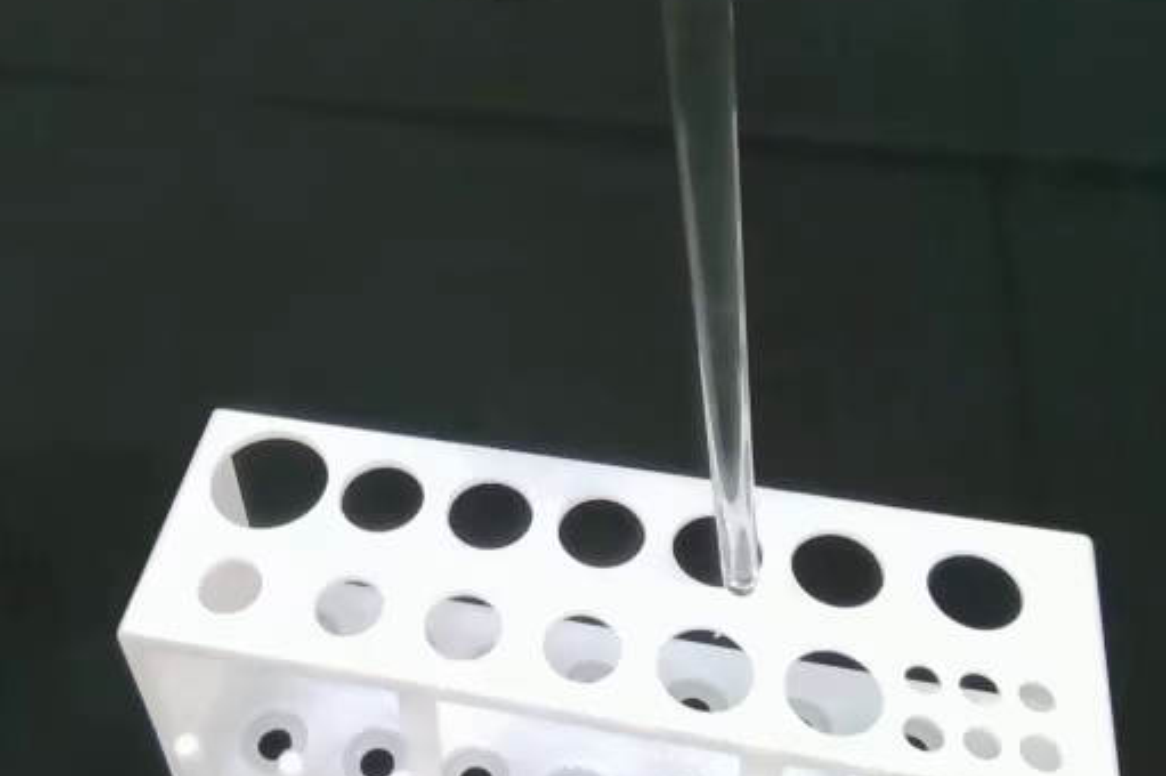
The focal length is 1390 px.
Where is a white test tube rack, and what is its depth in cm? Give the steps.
Position in the image: (347, 656)
Edge pixels: (128, 608), (1098, 608)
Size in pixels = 1098 − 128 = 970 px
Actual size ≈ 23.2 cm
Distance = focal length × actual size ÷ size in pixels = 1390 × 23.2 ÷ 970 = 33.2 cm
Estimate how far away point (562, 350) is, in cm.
51.4
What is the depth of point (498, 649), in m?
0.331
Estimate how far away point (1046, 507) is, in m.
0.455
